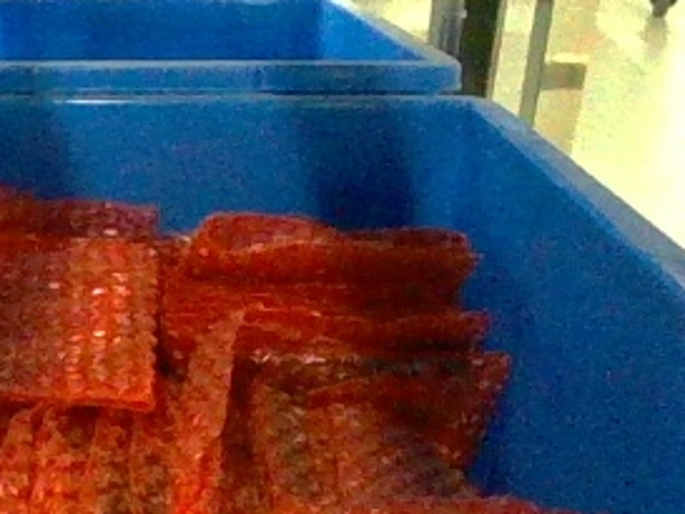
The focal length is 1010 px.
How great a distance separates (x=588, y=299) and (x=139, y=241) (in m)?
0.220

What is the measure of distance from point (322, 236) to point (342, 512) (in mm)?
188

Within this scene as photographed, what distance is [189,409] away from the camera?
373mm

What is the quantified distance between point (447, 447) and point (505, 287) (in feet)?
0.256

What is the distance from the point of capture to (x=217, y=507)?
1.052 ft

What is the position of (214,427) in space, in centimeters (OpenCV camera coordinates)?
(-4.6, 6.0, 35.0)

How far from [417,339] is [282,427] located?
0.275ft

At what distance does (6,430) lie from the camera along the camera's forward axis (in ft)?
1.151

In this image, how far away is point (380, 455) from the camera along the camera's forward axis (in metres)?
0.398

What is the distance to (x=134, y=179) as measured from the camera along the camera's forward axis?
1.748 feet

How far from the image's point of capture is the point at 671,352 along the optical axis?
11.84 inches

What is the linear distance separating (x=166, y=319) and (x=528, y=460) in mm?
161

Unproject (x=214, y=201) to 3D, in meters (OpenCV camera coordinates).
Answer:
(-0.071, -0.030, 0.544)

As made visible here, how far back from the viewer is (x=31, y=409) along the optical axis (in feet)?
1.185

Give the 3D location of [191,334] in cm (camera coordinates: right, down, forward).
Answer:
(-6.4, 3.3, 42.1)

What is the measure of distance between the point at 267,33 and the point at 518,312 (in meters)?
0.604

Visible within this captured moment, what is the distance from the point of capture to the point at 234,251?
44.9cm

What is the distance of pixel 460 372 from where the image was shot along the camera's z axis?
451 mm

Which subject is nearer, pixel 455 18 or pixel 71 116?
pixel 71 116
